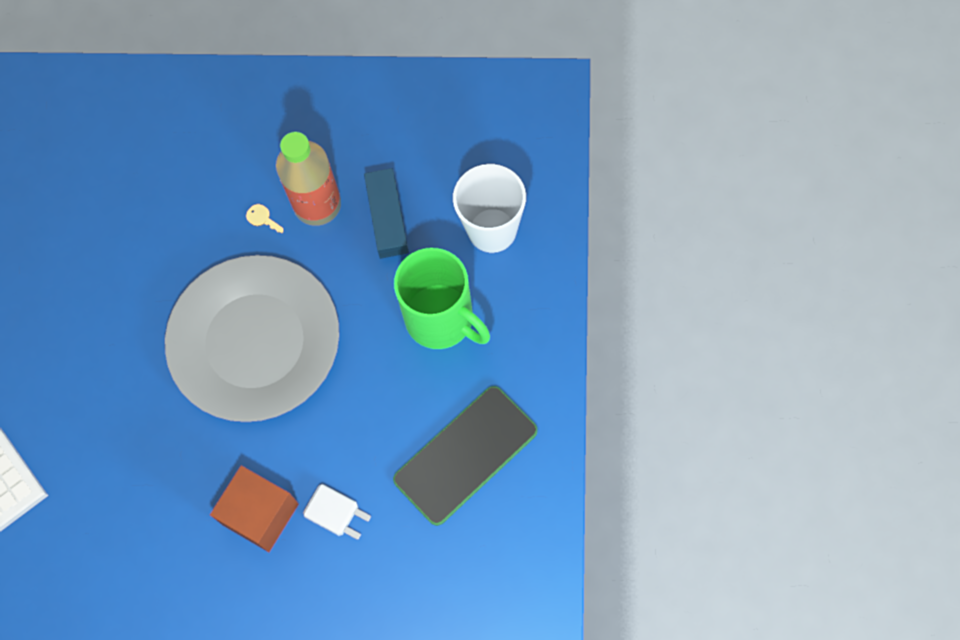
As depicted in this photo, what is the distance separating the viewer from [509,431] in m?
1.453

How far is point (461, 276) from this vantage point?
144.5cm

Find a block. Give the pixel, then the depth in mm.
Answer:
(386, 213), 1525 mm

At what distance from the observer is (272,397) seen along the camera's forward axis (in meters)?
1.475

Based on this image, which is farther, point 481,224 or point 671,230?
point 671,230

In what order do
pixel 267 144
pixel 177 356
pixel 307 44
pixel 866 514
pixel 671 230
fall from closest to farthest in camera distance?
pixel 177 356 → pixel 267 144 → pixel 866 514 → pixel 671 230 → pixel 307 44

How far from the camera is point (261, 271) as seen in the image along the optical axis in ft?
4.997

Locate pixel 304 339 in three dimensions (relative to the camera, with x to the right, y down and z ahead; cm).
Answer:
(-19.8, 2.2, 150.3)

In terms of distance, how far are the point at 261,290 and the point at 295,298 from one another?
42mm

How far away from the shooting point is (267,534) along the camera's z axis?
1.388m

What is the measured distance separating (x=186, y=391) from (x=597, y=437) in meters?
0.898

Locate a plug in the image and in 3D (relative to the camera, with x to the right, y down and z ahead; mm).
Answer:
[333, 511], at (-157, 205, 1424)

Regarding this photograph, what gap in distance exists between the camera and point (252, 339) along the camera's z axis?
150.6 cm

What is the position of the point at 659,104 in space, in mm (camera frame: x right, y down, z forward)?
(324, -389, 2396)

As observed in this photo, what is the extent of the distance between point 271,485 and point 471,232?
35.2 cm

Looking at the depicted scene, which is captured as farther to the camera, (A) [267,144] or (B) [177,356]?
(A) [267,144]

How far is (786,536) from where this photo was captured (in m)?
2.131

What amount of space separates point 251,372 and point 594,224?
3.199 ft

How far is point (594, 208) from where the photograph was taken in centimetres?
233.4
